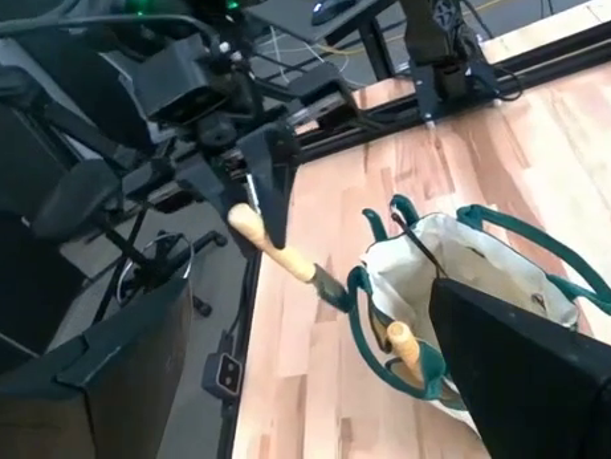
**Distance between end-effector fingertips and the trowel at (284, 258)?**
19.7 centimeters.

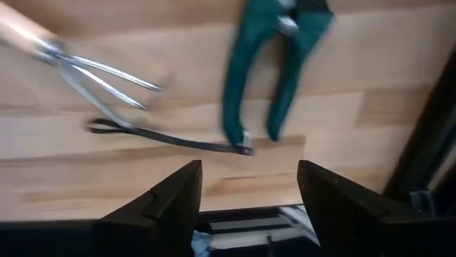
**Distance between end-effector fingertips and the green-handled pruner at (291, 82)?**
6.6 centimeters.

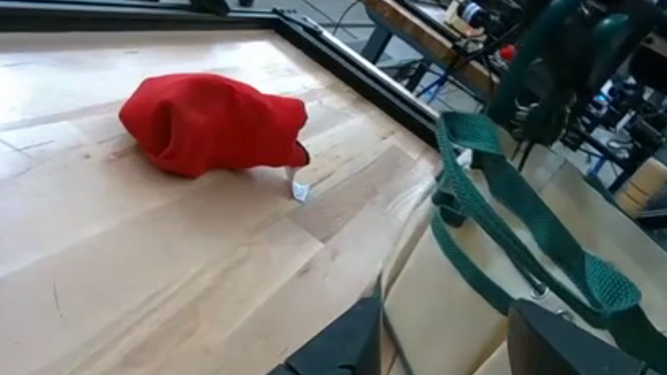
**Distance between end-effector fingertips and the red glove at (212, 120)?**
29.6 centimeters.

